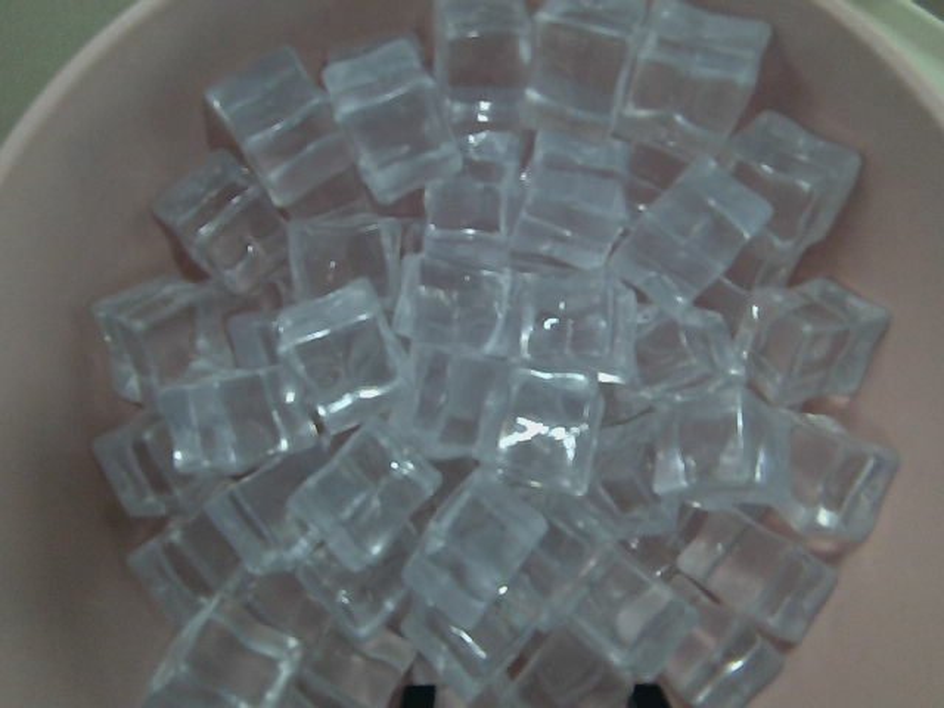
[request] Length of the ice @ <385, 96>? Roughly is fine.
[reply] about 0.03 m
[request] Estimate the ice @ <385, 96>'s real width, not how big it looks in the image. Roughly is fine.
[reply] about 0.02 m
[request] Could you estimate how far the ice @ <385, 96> is from the camera? Roughly is fine.
[reply] about 0.16 m
